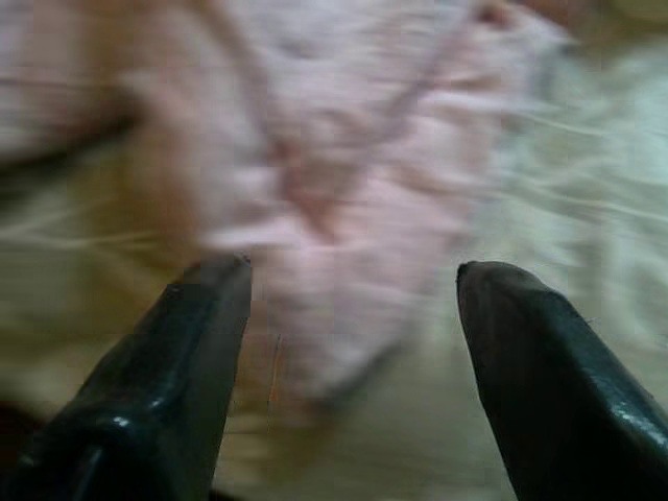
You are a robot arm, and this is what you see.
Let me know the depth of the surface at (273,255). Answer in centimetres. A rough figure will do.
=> Roughly 13 centimetres from the viewpoint.
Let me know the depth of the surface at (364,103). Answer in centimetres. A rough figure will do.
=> Roughly 15 centimetres from the viewpoint.
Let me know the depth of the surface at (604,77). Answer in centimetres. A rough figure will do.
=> Roughly 23 centimetres from the viewpoint.
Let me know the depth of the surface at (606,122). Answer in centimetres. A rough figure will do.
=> Roughly 21 centimetres from the viewpoint.
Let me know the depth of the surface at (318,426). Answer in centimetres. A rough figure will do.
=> Roughly 17 centimetres from the viewpoint.
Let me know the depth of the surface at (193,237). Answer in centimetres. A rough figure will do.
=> Roughly 13 centimetres from the viewpoint.
